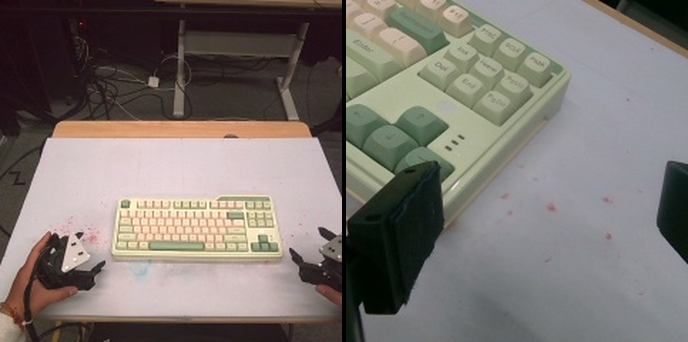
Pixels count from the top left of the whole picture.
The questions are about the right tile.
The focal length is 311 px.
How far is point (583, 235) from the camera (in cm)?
17.3
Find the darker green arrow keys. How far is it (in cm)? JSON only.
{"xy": [389, 131], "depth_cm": 14.0}
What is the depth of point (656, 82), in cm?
32.1
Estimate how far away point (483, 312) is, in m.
0.132
